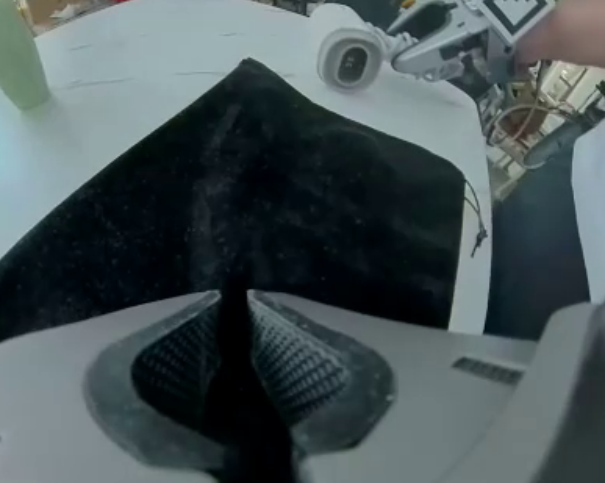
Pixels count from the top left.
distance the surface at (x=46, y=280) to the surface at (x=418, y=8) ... 17.7 in.
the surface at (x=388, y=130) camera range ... 9.0 in.
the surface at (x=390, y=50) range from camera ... 8.9 in.
